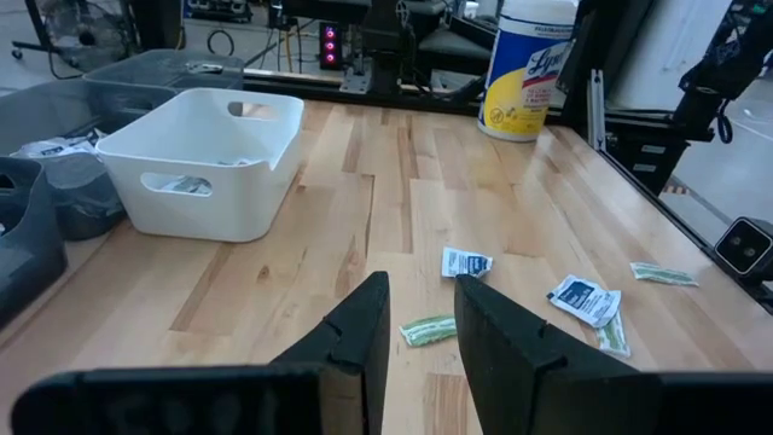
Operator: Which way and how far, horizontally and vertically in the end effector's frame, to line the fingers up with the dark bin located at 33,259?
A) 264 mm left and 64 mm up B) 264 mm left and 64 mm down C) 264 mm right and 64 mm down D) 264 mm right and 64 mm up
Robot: B) 264 mm left and 64 mm down
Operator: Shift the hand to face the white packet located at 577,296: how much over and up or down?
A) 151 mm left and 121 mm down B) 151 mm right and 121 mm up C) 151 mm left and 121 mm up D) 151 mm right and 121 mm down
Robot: D) 151 mm right and 121 mm down
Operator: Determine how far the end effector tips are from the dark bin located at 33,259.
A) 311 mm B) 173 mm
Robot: A) 311 mm
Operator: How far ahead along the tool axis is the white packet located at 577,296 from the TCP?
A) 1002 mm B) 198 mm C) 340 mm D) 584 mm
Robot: B) 198 mm
